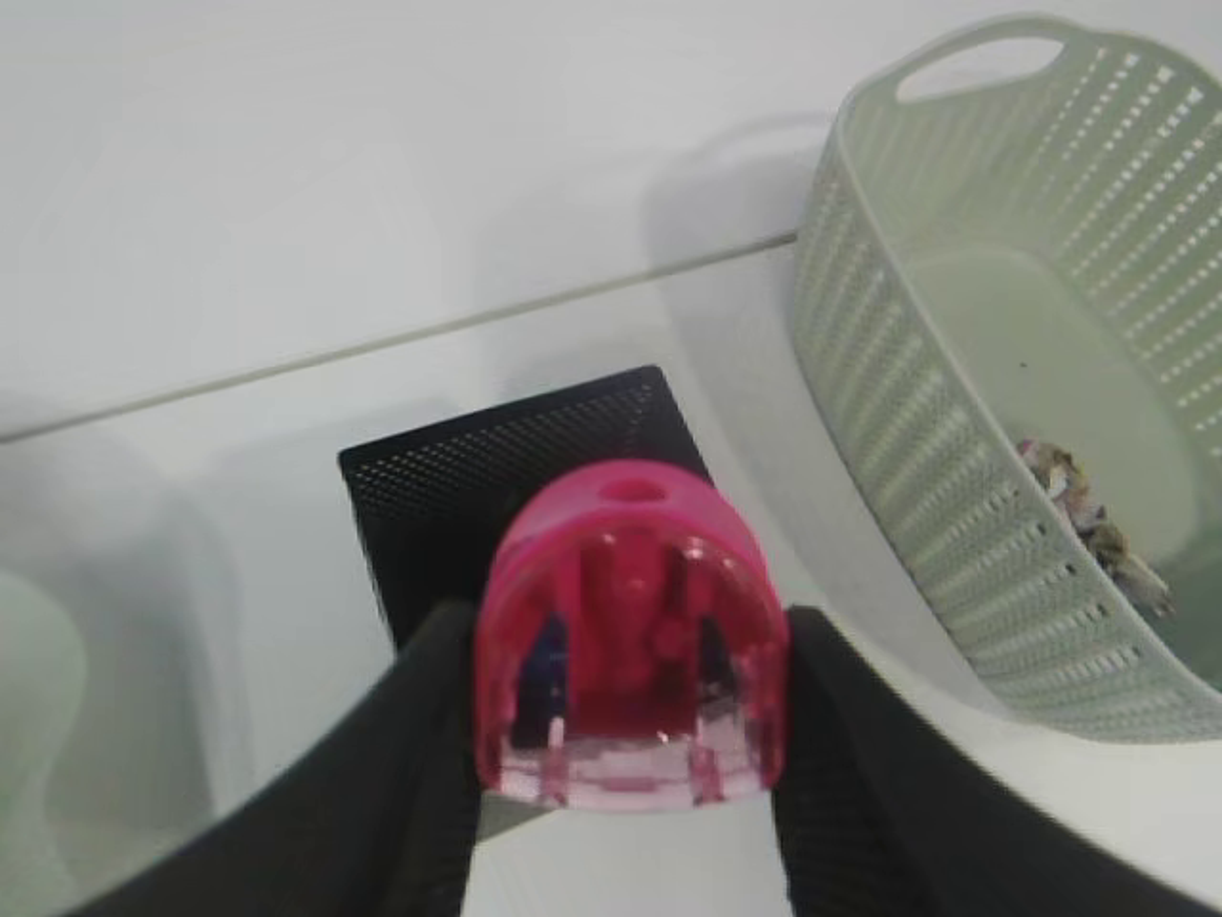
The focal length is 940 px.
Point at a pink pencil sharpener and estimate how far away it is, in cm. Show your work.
Pixel: (634, 629)
Opposite edges: (632, 461), (632, 809)
Apparent size = 809 - 461 = 348 px
Real size ≈ 4.1 cm
Distance from the camera = focal length * real size / apparent size = 940 * 4.1 / 348 = 11.1 cm
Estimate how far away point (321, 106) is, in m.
0.378
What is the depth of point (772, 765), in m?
0.109
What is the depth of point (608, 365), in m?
0.339
